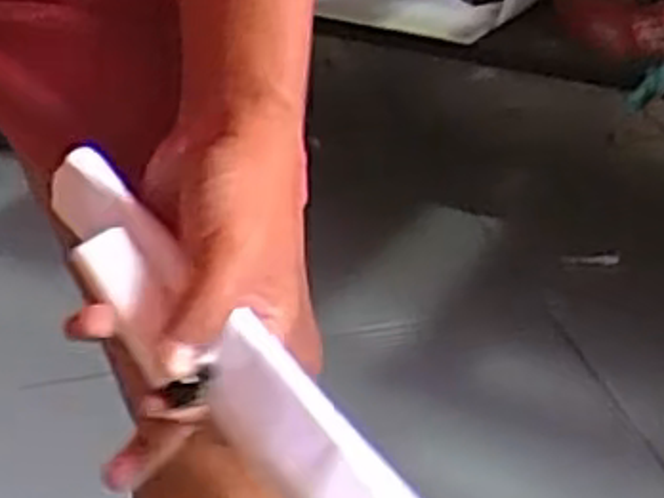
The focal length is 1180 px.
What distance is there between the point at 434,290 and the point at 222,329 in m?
1.367

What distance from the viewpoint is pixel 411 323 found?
69.96 inches

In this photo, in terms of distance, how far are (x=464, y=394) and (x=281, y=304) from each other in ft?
4.052

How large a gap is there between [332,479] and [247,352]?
0.059m

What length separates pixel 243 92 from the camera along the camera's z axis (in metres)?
0.475

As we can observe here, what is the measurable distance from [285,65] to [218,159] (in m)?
0.049

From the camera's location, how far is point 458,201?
189.5 centimetres

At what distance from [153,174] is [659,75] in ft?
3.650

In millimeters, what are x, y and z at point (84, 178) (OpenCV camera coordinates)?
(-101, -29, 484)

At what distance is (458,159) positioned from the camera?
6.352 ft

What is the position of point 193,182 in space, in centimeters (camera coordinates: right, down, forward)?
(-5.4, -2.6, 46.5)

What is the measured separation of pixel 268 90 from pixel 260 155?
26 mm

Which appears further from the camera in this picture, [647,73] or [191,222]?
[647,73]

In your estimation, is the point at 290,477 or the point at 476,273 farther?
the point at 476,273

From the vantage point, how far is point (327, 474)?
423 mm

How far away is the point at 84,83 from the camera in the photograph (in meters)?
0.522

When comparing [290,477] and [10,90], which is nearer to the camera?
[290,477]

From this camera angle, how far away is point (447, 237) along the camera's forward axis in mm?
1852

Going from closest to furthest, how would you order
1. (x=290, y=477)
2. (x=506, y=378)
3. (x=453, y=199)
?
(x=290, y=477) → (x=506, y=378) → (x=453, y=199)

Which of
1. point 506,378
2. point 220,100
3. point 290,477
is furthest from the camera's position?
point 506,378

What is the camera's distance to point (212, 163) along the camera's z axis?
462 millimetres

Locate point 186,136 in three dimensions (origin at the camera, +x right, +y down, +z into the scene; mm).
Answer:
(-60, -46, 484)

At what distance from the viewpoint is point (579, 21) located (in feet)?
5.003
